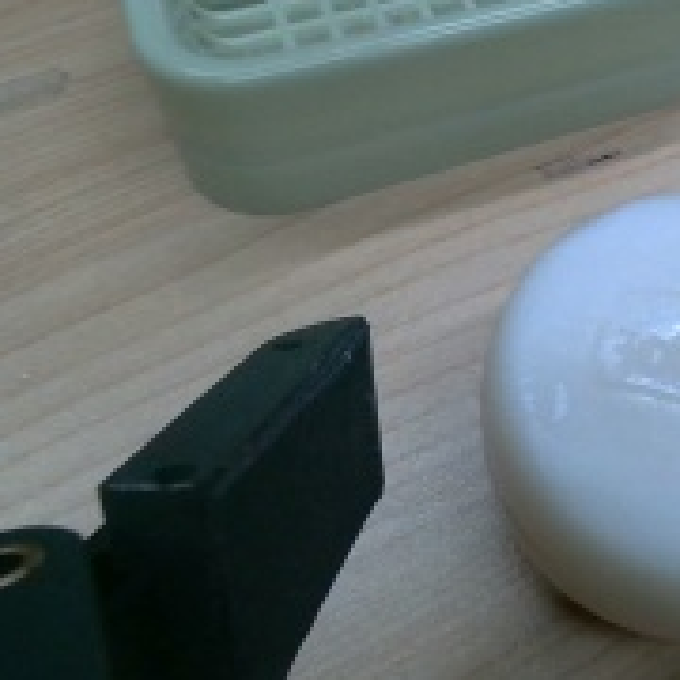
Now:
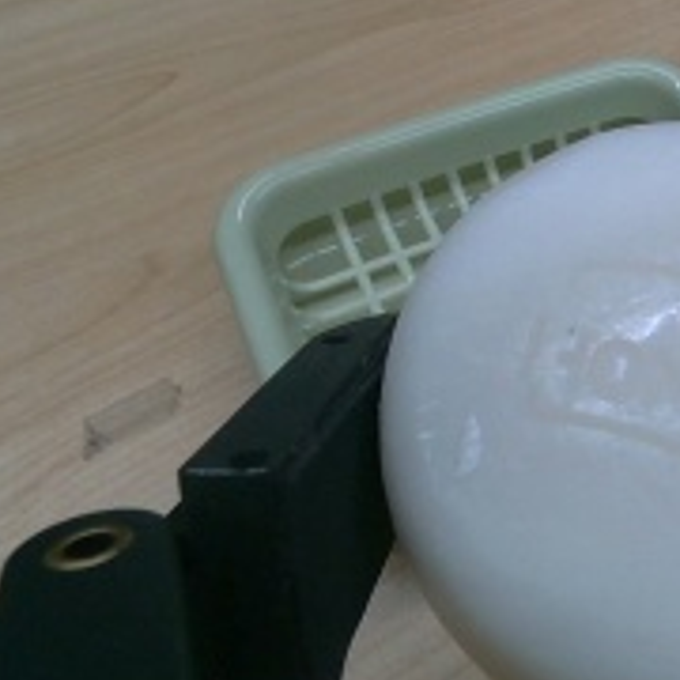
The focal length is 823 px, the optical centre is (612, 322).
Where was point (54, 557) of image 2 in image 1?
on the gripper
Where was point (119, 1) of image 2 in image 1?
out of view
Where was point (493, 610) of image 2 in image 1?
moved
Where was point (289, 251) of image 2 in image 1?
out of view
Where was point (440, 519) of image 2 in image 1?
moved
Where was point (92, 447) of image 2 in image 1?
out of view
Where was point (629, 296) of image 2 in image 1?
moved
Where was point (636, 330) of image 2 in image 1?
moved
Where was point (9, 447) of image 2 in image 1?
out of view
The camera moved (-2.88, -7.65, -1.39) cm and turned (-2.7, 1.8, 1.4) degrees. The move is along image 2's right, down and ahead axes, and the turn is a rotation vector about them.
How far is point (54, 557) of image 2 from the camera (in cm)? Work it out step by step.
Same point in image 1: it moves with the camera, so can't triangulate
Depth ≈ 6.3 cm
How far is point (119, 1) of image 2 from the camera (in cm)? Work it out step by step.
Same point in image 1: out of view, so can't triangulate
Depth ≈ 25.0 cm
